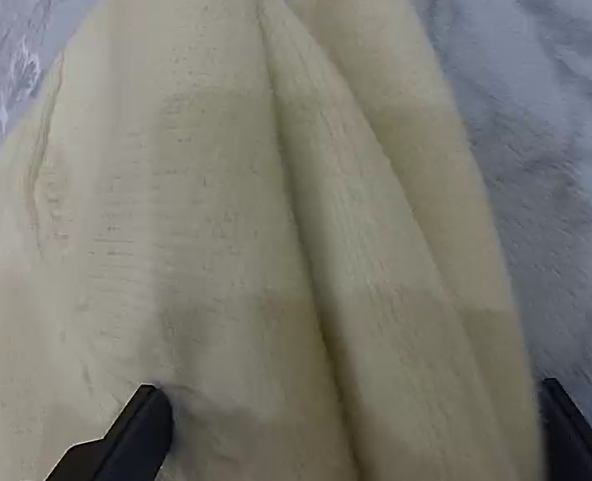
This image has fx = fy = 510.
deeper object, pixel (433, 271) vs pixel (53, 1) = pixel (53, 1)
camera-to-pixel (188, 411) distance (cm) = 10.0
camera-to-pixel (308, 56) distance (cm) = 10.9
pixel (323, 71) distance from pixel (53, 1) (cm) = 41.4
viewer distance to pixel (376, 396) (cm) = 8.9
